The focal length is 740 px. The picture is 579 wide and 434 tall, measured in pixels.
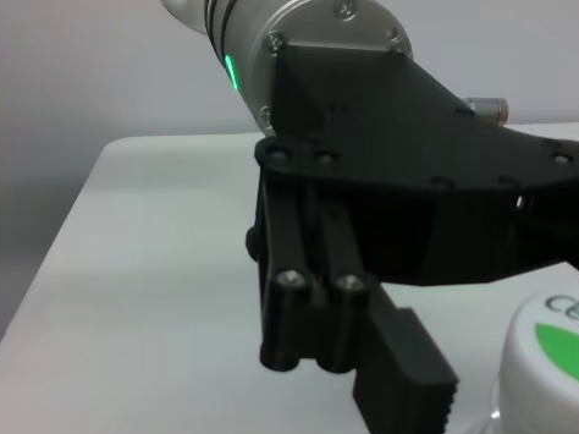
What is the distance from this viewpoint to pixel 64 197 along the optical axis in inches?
31.13

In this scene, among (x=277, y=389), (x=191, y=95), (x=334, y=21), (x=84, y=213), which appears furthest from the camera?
(x=191, y=95)

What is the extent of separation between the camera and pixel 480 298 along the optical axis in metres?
0.49

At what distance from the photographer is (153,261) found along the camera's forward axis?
555mm

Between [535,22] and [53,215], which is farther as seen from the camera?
[53,215]

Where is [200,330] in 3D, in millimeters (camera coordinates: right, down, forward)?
(-57, 74, 481)

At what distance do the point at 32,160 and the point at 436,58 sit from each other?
1.363ft

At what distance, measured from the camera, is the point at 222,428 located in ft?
1.33

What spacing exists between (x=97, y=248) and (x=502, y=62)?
1.370 ft

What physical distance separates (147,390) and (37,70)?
0.40 meters

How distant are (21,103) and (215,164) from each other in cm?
20.1

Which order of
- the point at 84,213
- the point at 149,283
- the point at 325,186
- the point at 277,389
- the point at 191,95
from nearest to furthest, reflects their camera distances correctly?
the point at 325,186 < the point at 277,389 < the point at 149,283 < the point at 84,213 < the point at 191,95

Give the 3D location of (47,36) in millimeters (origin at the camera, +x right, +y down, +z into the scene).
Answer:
(-221, -165, 701)

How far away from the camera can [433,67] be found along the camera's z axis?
720 millimetres

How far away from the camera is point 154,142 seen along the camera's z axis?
2.435ft

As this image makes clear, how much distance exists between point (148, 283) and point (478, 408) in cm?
24.7

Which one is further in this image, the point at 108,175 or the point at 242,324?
the point at 108,175

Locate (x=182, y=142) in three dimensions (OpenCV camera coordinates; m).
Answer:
(-0.105, -0.073, 0.740)

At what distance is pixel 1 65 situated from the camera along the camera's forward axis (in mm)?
716

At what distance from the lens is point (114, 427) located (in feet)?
1.35

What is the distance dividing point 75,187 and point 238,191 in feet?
0.73

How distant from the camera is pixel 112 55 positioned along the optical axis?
0.71 meters
